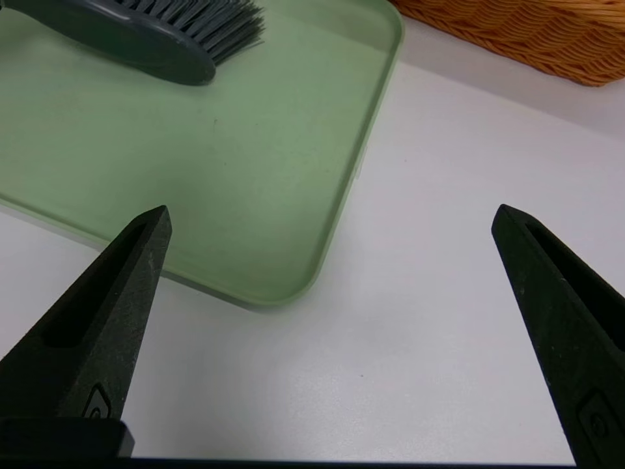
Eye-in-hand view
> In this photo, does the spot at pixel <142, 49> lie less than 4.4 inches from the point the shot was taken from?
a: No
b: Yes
a: No
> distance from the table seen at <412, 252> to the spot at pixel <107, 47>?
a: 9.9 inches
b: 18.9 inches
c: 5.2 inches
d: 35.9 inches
a: 9.9 inches
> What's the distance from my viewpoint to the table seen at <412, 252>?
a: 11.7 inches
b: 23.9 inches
a: 11.7 inches
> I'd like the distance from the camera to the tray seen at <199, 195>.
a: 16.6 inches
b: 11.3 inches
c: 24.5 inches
b: 11.3 inches
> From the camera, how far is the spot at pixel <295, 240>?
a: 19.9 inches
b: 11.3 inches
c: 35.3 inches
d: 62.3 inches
b: 11.3 inches
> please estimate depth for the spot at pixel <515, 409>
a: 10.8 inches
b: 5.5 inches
a: 10.8 inches
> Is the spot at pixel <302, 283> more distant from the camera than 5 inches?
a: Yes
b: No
a: Yes
